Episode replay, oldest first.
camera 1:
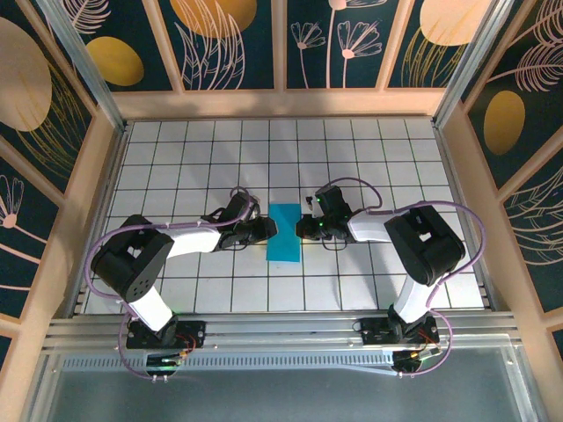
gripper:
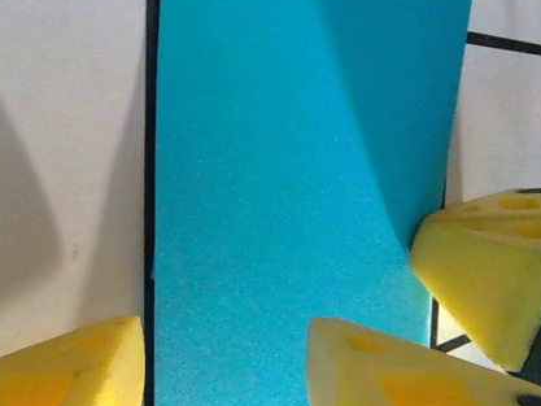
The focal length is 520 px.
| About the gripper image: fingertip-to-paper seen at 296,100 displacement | Right by 17 mm, up by 30 mm, forward by 45 mm. |
